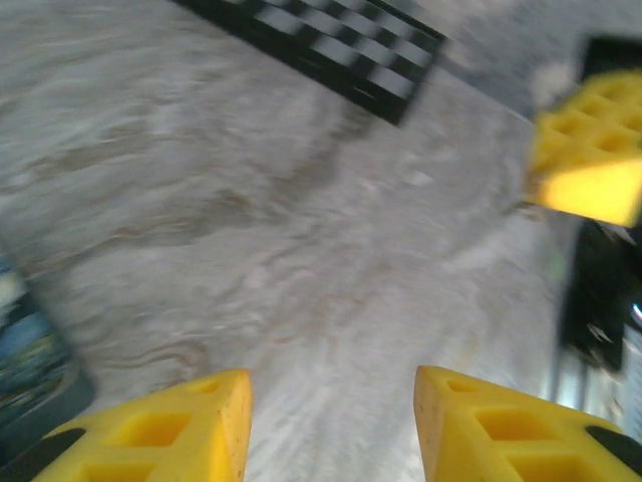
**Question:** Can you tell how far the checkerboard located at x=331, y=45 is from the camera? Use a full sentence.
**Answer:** The checkerboard located at x=331, y=45 lies at roughly 47.8 cm from the camera.

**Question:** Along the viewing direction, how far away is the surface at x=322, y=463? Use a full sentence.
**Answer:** The surface at x=322, y=463 lies at roughly 29.6 cm from the camera.

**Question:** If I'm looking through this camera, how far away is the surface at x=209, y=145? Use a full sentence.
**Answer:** The distance between the lens and the surface at x=209, y=145 is 41.0 cm.

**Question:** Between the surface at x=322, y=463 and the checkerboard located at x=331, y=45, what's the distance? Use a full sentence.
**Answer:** In the real scene, the surface at x=322, y=463 and the checkerboard located at x=331, y=45 are separated by 44.5 cm, point to point.

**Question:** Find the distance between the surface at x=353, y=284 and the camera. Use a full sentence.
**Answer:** The surface at x=353, y=284 lies at roughly 37.6 cm from the camera.

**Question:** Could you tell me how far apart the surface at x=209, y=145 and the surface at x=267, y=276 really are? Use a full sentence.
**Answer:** The surface at x=209, y=145 and the surface at x=267, y=276 are 15.8 cm apart.

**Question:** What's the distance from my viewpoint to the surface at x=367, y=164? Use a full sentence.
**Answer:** Relative to the camera, the surface at x=367, y=164 sits at a depth of 45.5 cm.

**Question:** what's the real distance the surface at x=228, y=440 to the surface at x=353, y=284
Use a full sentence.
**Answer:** As the crow flies, the surface at x=228, y=440 to the surface at x=353, y=284 is 30.5 cm.

